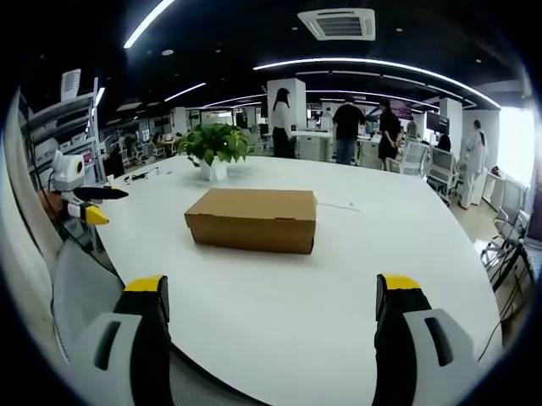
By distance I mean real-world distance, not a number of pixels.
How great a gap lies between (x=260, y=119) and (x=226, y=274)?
19.858ft

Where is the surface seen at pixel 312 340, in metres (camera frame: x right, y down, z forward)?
(0.061, 0.208, 0.198)

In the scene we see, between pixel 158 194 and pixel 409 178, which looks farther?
pixel 409 178

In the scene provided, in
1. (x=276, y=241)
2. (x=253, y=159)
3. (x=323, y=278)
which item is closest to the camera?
(x=323, y=278)

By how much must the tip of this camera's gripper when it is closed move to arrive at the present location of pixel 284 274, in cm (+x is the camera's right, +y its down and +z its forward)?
(1.6, 9.2, 20.3)

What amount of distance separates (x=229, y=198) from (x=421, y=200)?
0.765 meters

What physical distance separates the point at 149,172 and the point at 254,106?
542.1cm

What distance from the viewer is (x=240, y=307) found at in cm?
26.2

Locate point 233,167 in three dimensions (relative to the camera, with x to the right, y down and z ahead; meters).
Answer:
(-0.244, -0.214, 1.126)

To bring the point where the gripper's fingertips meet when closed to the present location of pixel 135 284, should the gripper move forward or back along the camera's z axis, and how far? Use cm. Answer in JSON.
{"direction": "back", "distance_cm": 5.2}

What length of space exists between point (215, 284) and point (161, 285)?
25.4 cm

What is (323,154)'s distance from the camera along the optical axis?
10.744 feet

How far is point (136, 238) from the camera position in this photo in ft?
1.427

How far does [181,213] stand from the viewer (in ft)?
1.892

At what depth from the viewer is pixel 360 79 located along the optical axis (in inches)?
164.41

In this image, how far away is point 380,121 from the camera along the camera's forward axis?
7.036ft

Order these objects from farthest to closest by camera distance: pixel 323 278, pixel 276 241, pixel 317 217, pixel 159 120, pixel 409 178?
pixel 159 120 > pixel 409 178 > pixel 317 217 > pixel 276 241 > pixel 323 278

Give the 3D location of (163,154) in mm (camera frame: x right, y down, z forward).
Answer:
(-3349, -1430, 4739)

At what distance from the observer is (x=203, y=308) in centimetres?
25.4

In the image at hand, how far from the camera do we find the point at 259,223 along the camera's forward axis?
36.3 cm

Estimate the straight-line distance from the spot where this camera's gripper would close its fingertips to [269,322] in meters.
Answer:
0.175

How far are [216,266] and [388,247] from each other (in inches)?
16.18

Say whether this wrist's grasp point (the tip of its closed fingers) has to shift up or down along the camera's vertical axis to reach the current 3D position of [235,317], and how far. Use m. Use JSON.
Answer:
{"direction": "down", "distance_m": 0.137}

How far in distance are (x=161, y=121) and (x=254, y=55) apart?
4381 mm

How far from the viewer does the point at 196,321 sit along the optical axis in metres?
0.227

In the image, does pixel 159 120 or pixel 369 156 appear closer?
pixel 369 156

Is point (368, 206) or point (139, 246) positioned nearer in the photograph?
point (139, 246)
